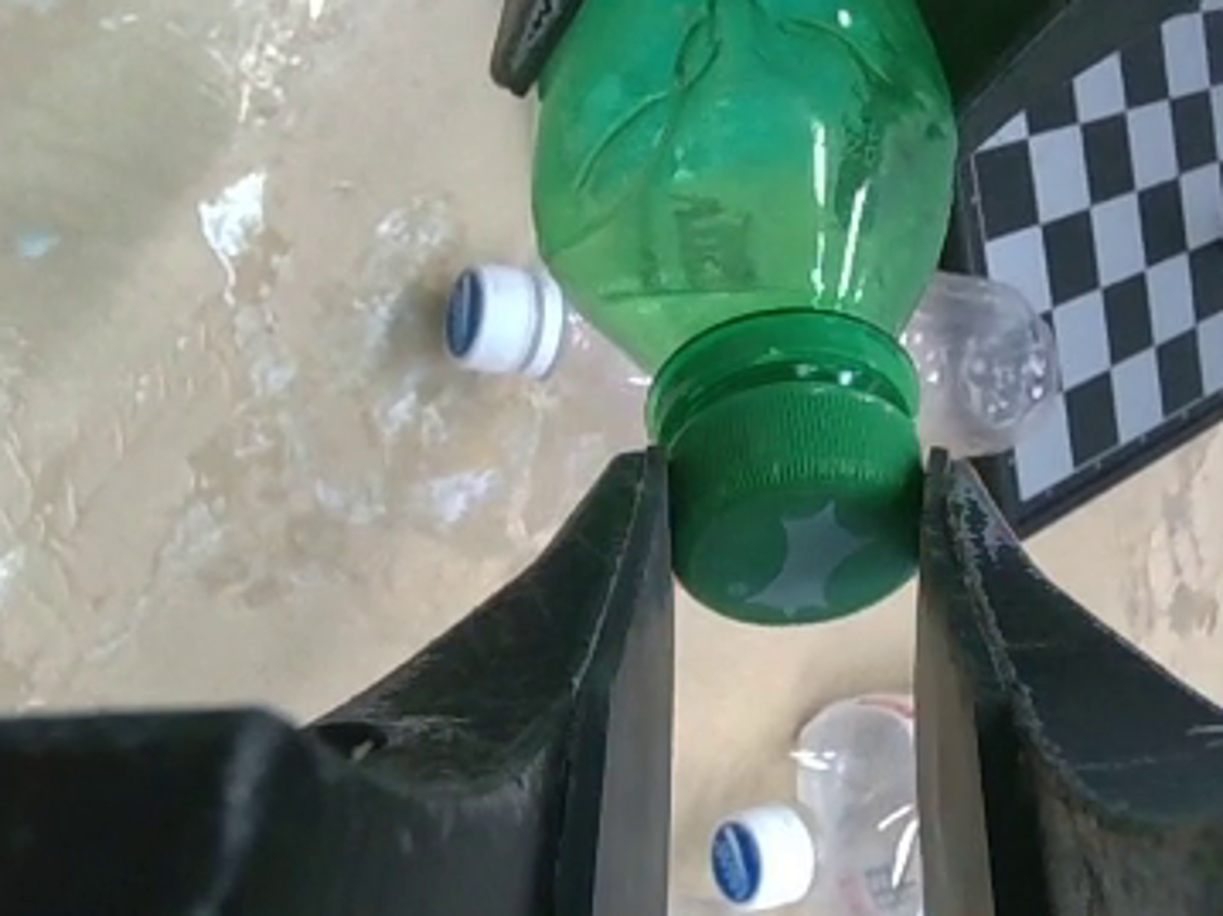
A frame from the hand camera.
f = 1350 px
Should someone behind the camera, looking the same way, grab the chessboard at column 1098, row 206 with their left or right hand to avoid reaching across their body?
Right
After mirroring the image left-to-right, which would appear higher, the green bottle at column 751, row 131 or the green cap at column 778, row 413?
The green bottle
